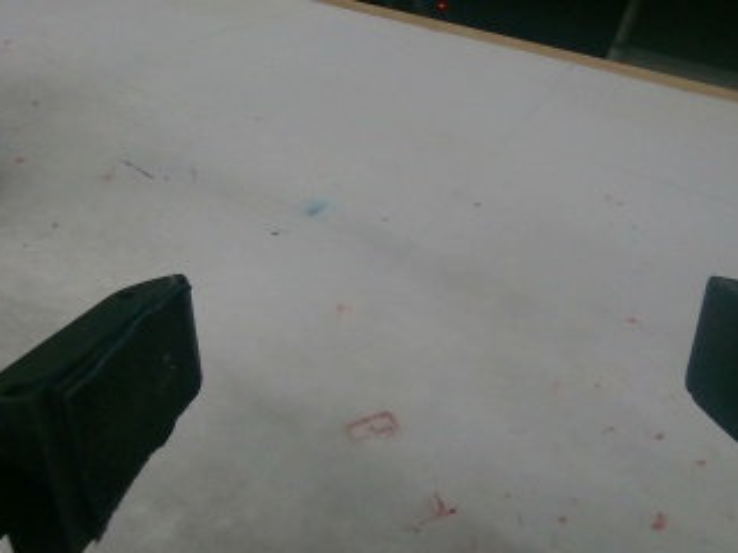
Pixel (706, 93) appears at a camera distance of 35.9 cm.
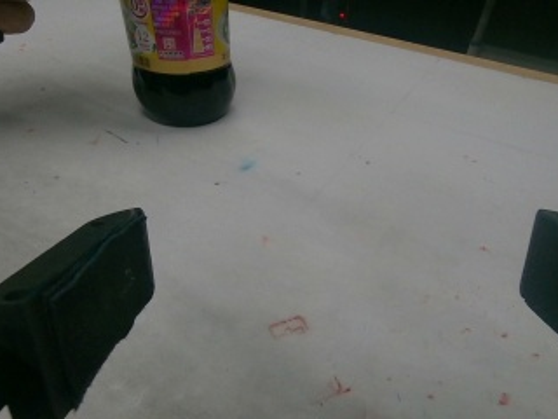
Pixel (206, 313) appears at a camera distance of 14.8 cm.
